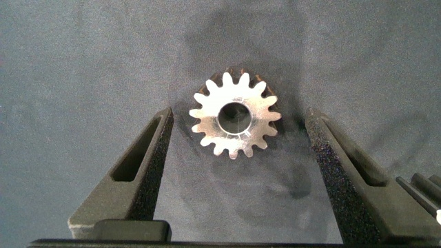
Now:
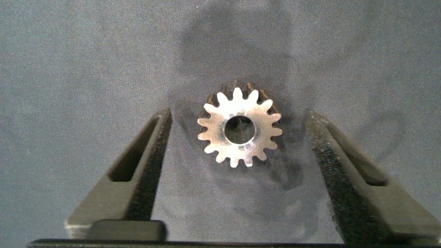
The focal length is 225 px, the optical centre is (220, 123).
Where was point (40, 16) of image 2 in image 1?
out of view
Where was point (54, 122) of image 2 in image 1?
[73, 109]
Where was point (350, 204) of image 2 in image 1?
on the gripper
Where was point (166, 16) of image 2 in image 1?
out of view
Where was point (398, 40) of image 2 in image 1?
out of view
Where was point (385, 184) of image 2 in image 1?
on the gripper
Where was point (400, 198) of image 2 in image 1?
on the gripper
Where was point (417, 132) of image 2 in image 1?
out of view
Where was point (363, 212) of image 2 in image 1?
on the gripper
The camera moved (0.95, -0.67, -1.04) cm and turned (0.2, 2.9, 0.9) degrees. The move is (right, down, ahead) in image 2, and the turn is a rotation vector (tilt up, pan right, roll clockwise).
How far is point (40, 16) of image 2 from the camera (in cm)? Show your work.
Same point in image 1: out of view, so can't triangulate
Estimated depth ~ 12.1 cm
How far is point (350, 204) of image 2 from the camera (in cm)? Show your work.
Same point in image 1: it moves with the camera, so can't triangulate
Estimated depth ~ 7.9 cm
